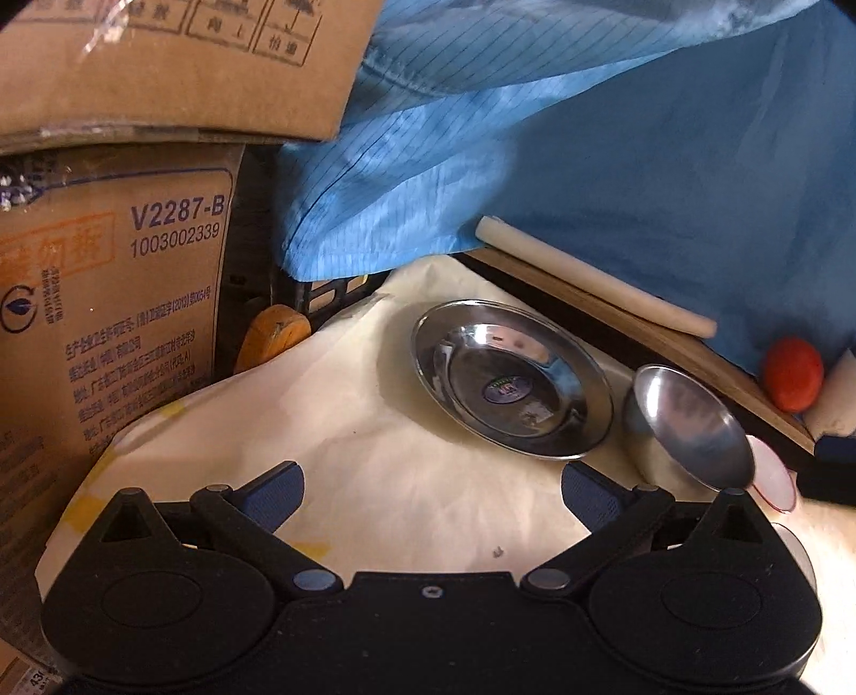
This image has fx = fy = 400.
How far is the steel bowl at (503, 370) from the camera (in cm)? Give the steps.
Real size: about 15.2 cm
Edges: (413, 332), (611, 423)
Apparent size = sqrt((611 - 413)^2 + (423 - 332)^2) = 218 px
Depth = focal length * real size / apparent size = 400 * 15.2 / 218 = 27.9 cm
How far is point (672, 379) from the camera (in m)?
0.274
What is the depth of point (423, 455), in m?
0.216
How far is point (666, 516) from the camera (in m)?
0.077
